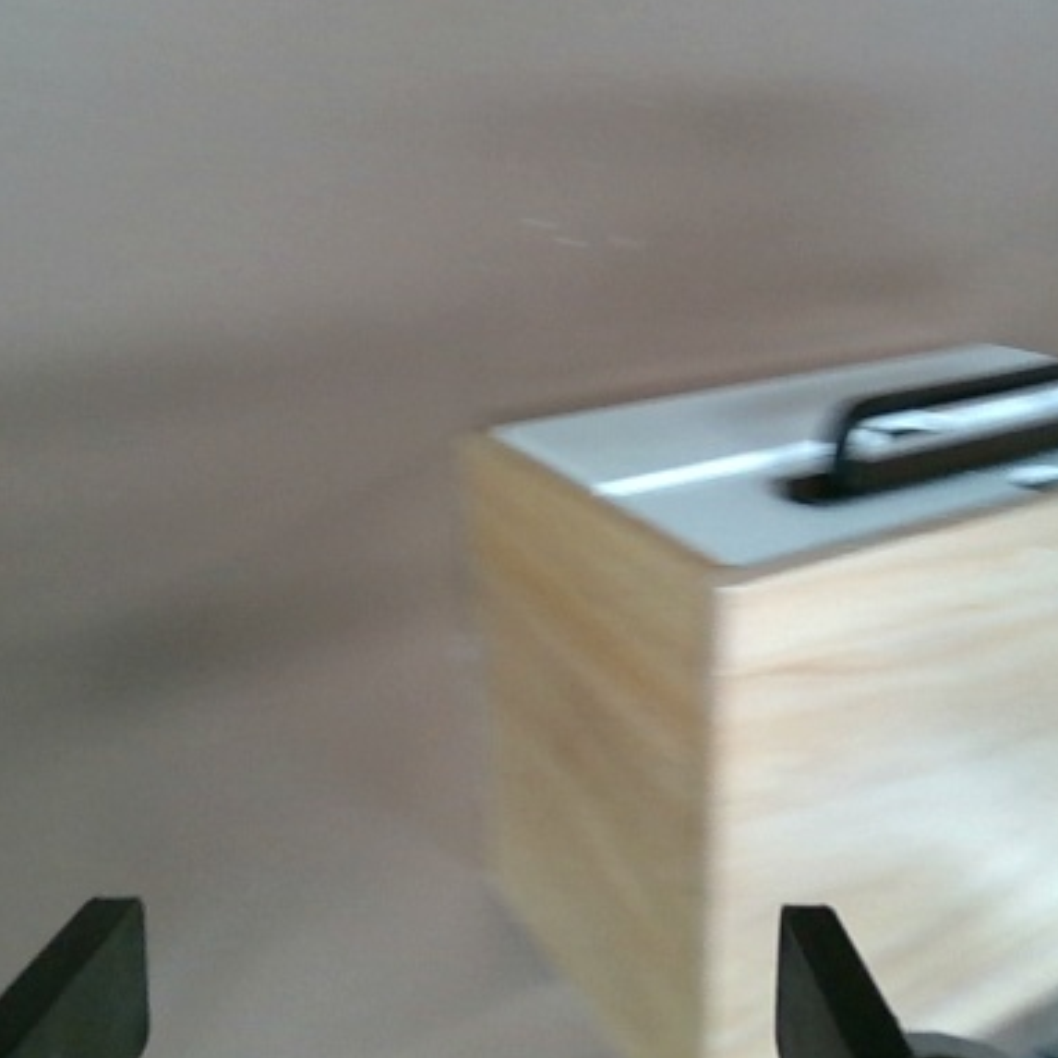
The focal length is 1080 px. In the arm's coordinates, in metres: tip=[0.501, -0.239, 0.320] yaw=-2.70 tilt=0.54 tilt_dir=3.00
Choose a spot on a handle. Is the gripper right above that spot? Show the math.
Handle: at (848, 477)
Going straight down, the gripper lands at: (146, 414)
Offset right in the image ≈ 0.239 m
Offset up in the image ≈ -0.024 m
Image right, in the arm's axes = (cos(yaw), sin(yaw)) = (cos(-2.70), sin(-2.70)) = (-0.904, -0.427)
Image up, in the arm's axes = (-sin(yaw), cos(yaw)) = (0.427, -0.904)
Move = offset right · image right + offset up · image up = 0.239 · (-0.904, -0.427) + (-0.024) · (0.427, -0.904) = (-0.226, -0.080) m
Target = tip + move = (0.501, -0.239) + (-0.226, -0.080) = (0.275, -0.319) m
Distance to move = √((-0.226)² + (-0.080)²) = 0.240 m
Lined up (within 0.02 m)? 0.240 ≥ 0.02, so no
